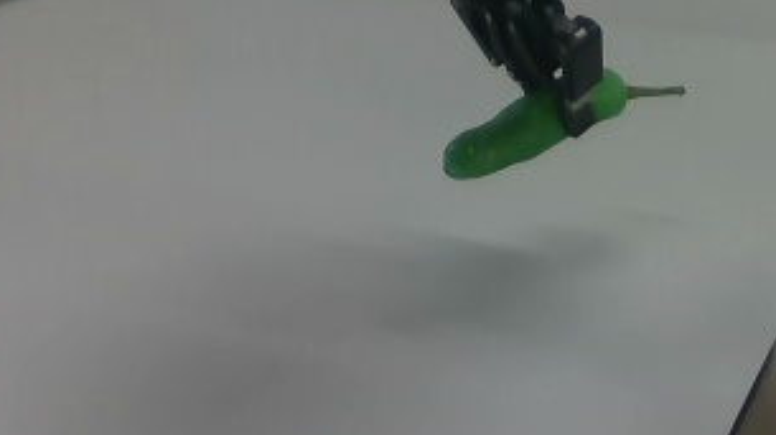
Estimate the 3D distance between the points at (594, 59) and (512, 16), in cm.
6.0
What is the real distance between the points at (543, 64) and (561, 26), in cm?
4.3
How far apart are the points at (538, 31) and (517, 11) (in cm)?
1.9
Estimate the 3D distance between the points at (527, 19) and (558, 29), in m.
0.023
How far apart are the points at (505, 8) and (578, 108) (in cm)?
8.6
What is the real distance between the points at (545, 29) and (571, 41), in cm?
2.5
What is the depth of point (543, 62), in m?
1.020
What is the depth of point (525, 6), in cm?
99.0
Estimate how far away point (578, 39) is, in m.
0.980
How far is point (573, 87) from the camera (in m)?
1.009
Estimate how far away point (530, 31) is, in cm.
100.8
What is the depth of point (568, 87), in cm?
101.4
